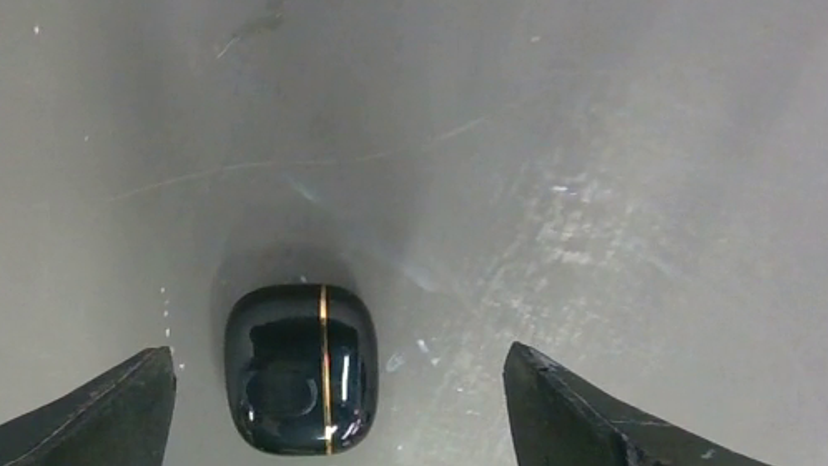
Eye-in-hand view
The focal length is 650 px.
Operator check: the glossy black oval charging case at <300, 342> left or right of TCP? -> Left
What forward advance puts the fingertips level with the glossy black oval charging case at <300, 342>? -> 2.0 centimetres
